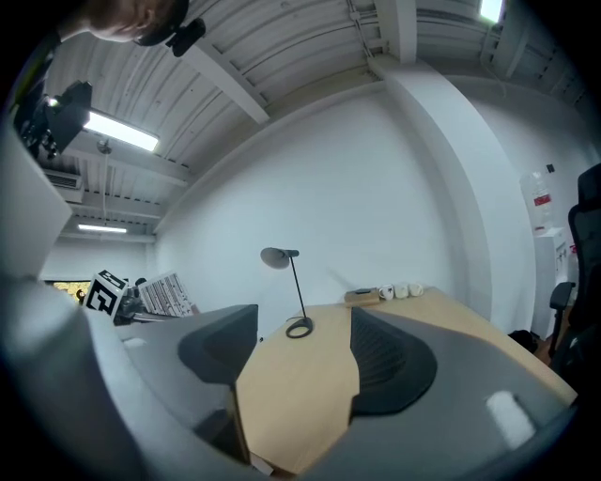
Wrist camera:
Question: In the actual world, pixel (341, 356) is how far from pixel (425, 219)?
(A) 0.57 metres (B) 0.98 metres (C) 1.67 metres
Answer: B

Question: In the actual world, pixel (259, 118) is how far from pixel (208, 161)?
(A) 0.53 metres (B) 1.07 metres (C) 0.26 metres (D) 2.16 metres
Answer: B

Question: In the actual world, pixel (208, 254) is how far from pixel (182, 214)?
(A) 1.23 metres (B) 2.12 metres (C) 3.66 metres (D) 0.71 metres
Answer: A

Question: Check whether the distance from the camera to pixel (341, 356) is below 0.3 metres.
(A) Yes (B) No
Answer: B

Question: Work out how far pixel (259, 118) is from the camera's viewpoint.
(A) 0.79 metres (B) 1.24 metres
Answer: B

